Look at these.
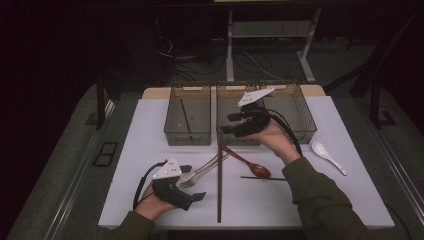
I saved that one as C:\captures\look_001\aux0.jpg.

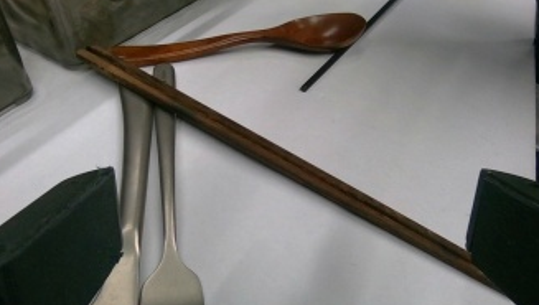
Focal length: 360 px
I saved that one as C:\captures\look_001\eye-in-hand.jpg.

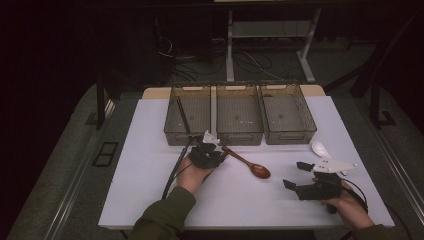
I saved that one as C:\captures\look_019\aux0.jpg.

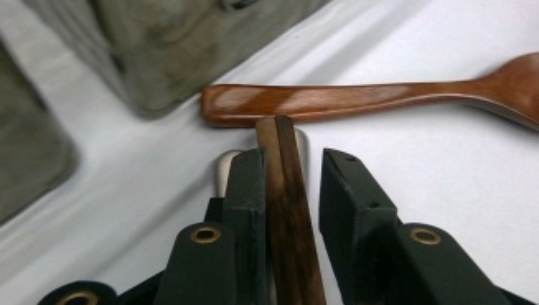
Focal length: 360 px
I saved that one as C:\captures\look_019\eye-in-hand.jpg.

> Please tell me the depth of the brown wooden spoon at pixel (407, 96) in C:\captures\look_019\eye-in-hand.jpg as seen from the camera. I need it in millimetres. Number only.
136
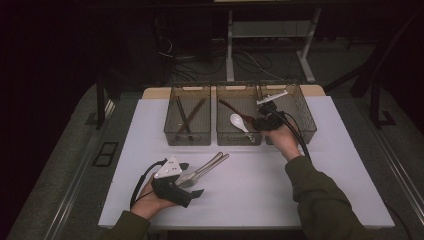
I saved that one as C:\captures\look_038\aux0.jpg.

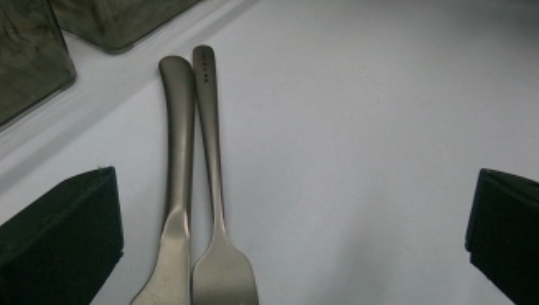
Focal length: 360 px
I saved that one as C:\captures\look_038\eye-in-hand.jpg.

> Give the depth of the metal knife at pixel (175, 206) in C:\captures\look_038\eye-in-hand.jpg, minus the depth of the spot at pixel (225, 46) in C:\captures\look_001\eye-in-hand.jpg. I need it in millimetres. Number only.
-93
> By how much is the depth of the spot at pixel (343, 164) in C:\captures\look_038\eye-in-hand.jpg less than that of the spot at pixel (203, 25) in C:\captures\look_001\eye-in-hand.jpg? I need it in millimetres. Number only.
90
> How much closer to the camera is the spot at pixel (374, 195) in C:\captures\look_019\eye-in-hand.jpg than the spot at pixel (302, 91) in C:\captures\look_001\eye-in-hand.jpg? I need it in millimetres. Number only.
156
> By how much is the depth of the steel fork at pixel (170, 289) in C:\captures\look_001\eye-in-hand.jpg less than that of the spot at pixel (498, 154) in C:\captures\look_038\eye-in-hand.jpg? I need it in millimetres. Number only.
55
